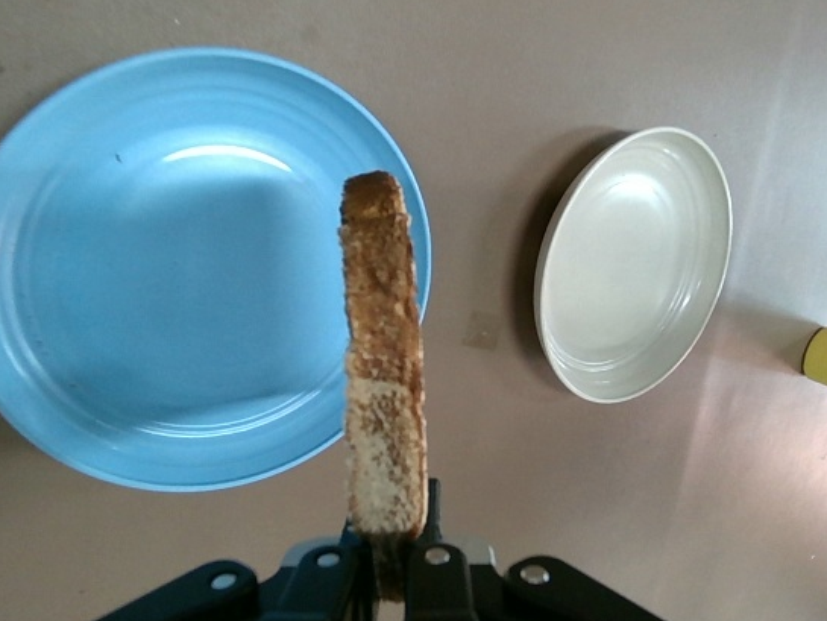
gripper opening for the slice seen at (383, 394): 1.6 centimeters
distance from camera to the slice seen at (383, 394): 12.4 centimeters
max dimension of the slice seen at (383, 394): 9.6 centimeters
